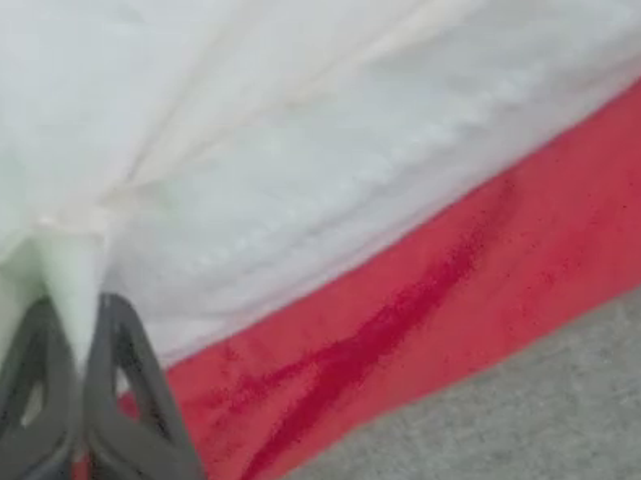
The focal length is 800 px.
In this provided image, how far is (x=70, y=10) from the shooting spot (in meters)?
0.105

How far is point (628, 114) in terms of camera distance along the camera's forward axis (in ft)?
0.452

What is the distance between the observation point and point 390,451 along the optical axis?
12.2cm

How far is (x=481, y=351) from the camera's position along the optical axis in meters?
0.127

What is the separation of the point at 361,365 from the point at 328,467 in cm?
1.5

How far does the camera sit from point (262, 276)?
10.8 centimetres

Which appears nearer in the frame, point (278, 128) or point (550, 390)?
point (278, 128)

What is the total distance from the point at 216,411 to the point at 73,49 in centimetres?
5.3

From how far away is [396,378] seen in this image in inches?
4.73

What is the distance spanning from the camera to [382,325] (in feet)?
0.390

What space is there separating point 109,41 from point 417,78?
4.1 cm

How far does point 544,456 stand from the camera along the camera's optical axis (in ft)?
0.431

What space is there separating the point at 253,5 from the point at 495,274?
0.169 ft

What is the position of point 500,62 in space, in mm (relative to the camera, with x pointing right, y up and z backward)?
(23, 24, -119)

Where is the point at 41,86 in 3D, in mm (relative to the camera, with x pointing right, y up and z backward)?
(-36, 21, -102)

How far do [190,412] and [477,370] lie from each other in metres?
0.044

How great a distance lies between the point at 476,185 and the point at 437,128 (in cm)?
1.4

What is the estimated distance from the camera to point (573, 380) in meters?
0.135

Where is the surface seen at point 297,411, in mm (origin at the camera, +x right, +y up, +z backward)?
(-3, -23, -113)
